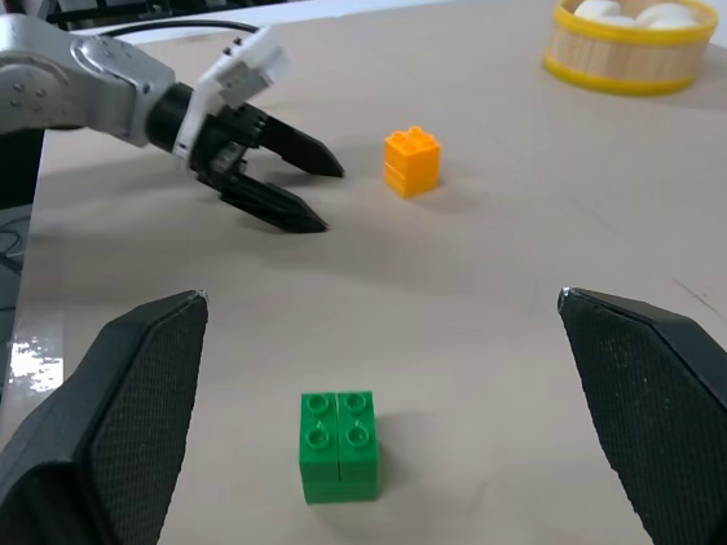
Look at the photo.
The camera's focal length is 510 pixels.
need width of the orange-yellow cube at (412, 153)
Use m. Answer in JSON.
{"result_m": 0.039}
Along the viewing direction, how far away is the orange-yellow cube at (412, 153)? Use m. Answer in JSON.
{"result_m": 0.354}
